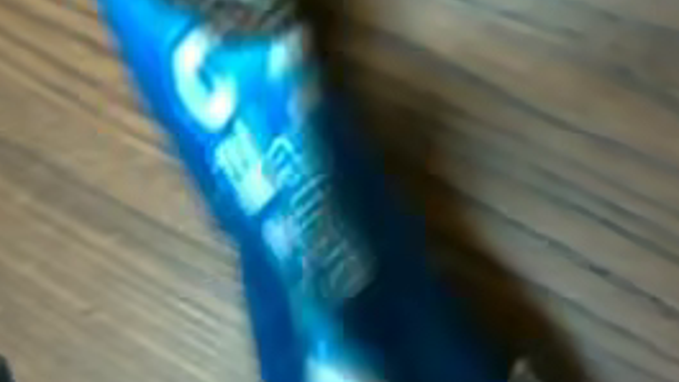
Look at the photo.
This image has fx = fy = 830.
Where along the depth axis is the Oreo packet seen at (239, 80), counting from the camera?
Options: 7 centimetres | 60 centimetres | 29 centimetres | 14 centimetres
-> 14 centimetres
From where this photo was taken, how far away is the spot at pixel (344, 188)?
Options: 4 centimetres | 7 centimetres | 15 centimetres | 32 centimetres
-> 15 centimetres
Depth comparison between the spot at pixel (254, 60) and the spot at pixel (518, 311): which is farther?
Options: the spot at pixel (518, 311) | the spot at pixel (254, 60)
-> the spot at pixel (518, 311)
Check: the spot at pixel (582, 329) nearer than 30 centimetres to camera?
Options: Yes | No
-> Yes
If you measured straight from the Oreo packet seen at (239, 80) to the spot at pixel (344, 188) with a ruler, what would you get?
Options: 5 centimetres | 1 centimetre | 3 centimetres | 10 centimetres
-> 3 centimetres
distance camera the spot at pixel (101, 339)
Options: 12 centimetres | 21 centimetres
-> 21 centimetres
